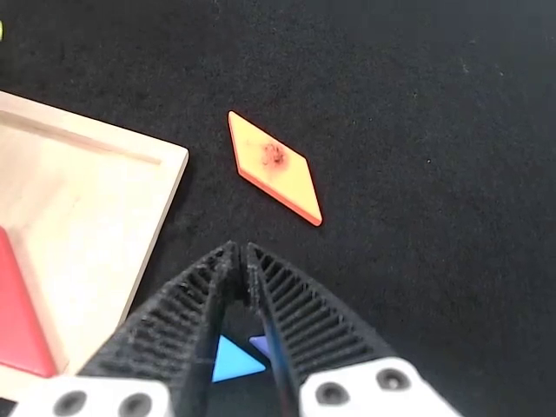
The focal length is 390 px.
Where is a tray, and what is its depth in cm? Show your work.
Location: (87, 216)
Edge pixels: (37, 313), (95, 120)
Size in the image = sqrt((95 - 37)^2 + (313 - 120)^2) = 202 px
Real size ≈ 9.3 cm
Depth = focal length * real size / size in the image = 390 * 9.3 / 202 = 18.0 cm
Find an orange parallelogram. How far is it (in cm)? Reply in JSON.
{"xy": [276, 165], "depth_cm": 19.9}
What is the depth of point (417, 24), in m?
0.277
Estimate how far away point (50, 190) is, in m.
0.183
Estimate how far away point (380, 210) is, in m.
0.209
